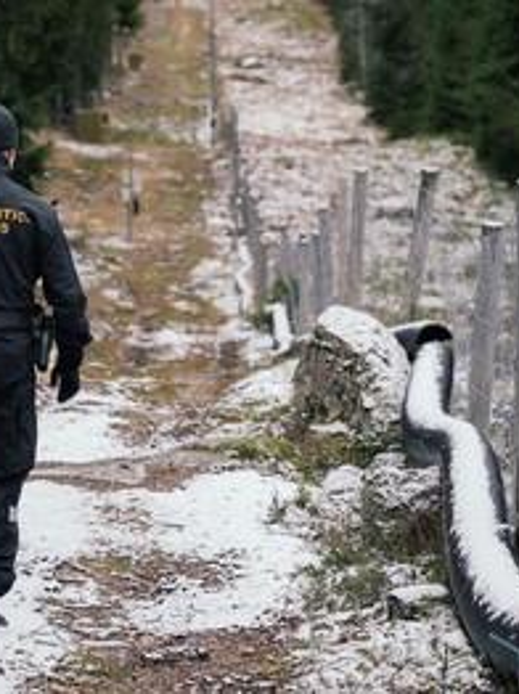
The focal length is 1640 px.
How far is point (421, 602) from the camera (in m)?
6.426
